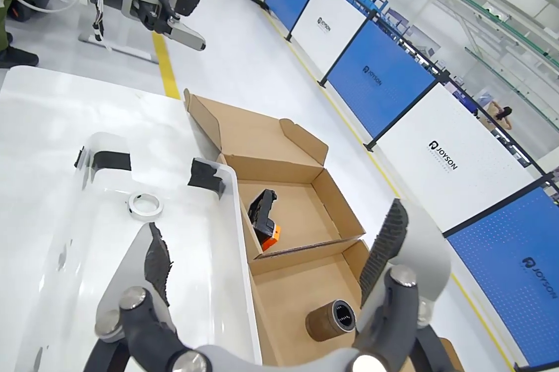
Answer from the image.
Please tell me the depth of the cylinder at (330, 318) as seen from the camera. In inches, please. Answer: 14.4 in.
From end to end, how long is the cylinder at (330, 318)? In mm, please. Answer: 83 mm.
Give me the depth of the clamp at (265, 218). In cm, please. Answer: 41.6 cm.
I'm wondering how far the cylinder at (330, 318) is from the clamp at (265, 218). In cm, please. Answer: 19.3 cm.
